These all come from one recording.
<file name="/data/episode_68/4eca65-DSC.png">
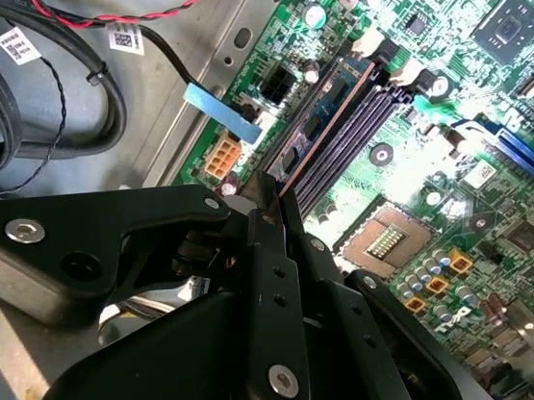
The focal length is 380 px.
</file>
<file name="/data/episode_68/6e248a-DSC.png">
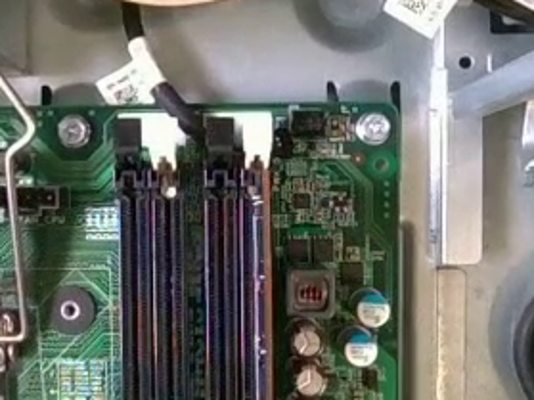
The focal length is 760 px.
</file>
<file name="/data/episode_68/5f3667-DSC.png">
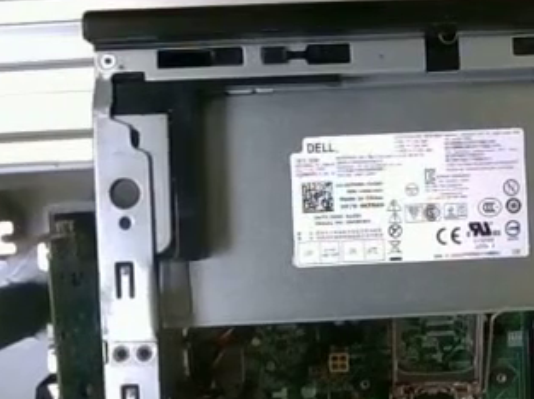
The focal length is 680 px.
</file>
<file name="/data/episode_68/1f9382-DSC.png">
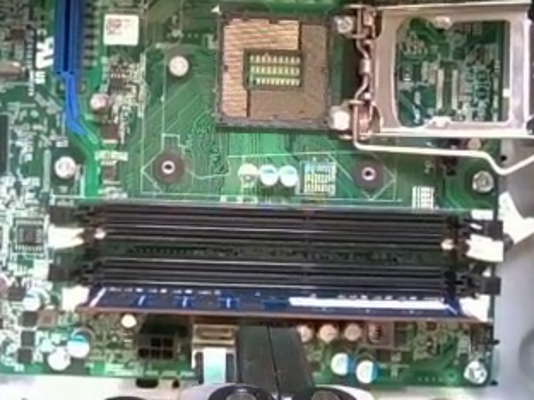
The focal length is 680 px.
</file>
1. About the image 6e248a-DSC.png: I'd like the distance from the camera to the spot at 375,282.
roughly 187 mm
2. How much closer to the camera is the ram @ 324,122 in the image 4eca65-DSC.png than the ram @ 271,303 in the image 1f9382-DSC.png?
69 mm
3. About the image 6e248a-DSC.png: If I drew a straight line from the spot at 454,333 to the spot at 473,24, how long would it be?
roughly 79 mm
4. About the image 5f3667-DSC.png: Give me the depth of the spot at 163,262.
roughly 214 mm
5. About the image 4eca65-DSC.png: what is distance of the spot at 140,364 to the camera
roughly 61 mm
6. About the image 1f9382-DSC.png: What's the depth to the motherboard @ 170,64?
roughly 250 mm
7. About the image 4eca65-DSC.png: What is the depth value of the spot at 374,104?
roughly 172 mm
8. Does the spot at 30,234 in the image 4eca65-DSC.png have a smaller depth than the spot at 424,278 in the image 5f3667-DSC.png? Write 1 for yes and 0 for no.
1
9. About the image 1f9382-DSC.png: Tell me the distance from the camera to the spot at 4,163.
roughly 250 mm
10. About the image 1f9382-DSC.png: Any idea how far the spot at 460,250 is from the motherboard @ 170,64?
roughly 127 mm
